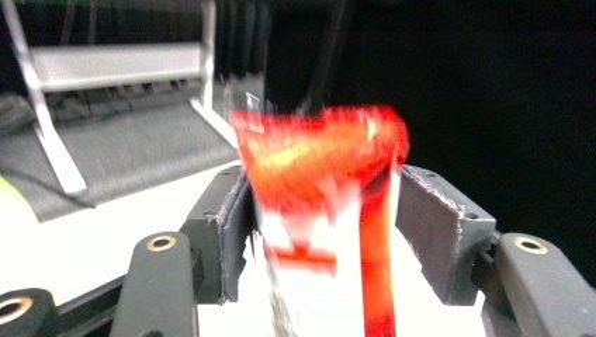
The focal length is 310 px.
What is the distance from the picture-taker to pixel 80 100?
158.2 cm

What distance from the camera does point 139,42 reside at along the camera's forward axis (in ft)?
4.92

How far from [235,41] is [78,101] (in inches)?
37.10

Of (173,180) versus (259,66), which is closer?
(173,180)

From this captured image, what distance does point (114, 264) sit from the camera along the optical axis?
0.906ft

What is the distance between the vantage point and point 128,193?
3.857 feet

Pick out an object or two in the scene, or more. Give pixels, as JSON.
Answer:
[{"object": "packet", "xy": [316, 169]}]

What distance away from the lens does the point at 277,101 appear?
148.2 cm

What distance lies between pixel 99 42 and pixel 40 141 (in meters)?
0.51

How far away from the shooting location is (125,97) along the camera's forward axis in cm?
169.3

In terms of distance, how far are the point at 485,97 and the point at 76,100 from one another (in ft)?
6.16

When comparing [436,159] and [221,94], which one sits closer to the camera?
[436,159]

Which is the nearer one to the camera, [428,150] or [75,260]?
[75,260]

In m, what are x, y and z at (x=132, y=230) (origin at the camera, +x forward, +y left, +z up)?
(0.309, 0.168, -0.063)

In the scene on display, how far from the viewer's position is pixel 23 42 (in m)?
1.06

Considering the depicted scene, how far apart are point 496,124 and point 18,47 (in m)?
1.68

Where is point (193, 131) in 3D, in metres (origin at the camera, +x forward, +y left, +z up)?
(1.580, 0.543, 0.194)

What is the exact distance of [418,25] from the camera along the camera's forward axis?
3.739ft
